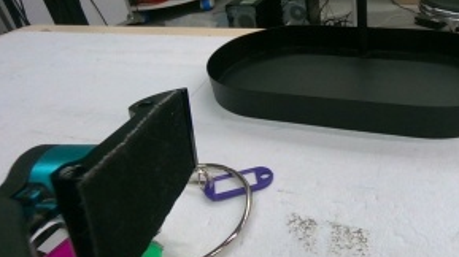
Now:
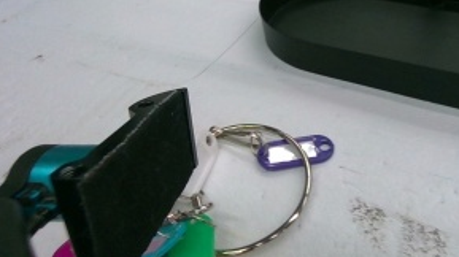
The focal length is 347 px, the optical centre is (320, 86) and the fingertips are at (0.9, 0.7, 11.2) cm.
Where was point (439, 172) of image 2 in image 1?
[363, 184]
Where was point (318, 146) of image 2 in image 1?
[259, 176]
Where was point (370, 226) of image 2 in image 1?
[304, 234]
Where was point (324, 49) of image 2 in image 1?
[264, 95]
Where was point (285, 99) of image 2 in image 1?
[231, 141]
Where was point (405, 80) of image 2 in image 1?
[334, 113]
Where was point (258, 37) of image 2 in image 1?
[207, 94]
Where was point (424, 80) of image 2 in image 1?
[349, 111]
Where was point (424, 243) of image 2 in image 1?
[349, 241]
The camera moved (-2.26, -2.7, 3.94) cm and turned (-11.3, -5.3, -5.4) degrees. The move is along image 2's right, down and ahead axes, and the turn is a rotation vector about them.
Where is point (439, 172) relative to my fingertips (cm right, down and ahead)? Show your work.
In image 1: (363, 184)
Lens distortion: small
Without the rotation = (363, 184) rotated by (11.3, 5.3, 5.4) degrees = (388, 119)
Disparity in y = 119 − 172 = -53 px
Pixels from centre = 119 − 86 = 33 px
Depth = (focal length × move down − pixels from centre × move ahead) ÷ disparity = (347 × (-2.7) − 33 × 3.94) ÷ (-53) = (-936.9 − 130.02) ÷ (-53) = -1066.92 ÷ (-53) = 20.1 cm
Right of the camera = (x − centre x) × depth ÷ focal length = (439 − 320) × 20.1 ÷ 347 = 6.9 cm
Down from the camera = (y − centre y) × depth ÷ focal length = (172 − 86) × 20.1 ÷ 347 = 5.0 cm
Offset = (right, down, depth) − fingertips = (6.9, 5.0, 20.1) − (0.9, 0.7, 11.2) = (6.0, 4.3, 8.9) cm
Between the fingers? no
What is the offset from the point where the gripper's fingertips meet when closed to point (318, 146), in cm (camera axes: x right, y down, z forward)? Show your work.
In image 1: (259, 176)
Lens distortion: small
Without the rotation = (259, 176) rotated by (11.3, 5.3, 5.4) degrees = (288, 101)
Disparity in y = 101 − 146 = -45 px
Pixels from centre = 101 − 86 = 15 px
Depth = (focal length × move down − pixels from centre × move ahead) ÷ disparity = (347 × (-2.7) − 15 × 3.94) ÷ (-45) = (-936.9 − 59.1) ÷ (-45) = -996 ÷ (-45) = 22.1 cm
Right of the camera = (x − centre x) × depth ÷ focal length = (318 − 320) × 22.1 ÷ 347 = -0.1 cm
Down from the camera = (y − centre y) × depth ÷ focal length = (146 − 86) × 22.1 ÷ 347 = 3.8 cm
Offset = (right, down, depth) − fingertips = (-0.1, 3.8, 22.1) − (0.9, 0.7, 11.2) = (-1.0, 3.1, 10.9) cm
Between the fingers? no
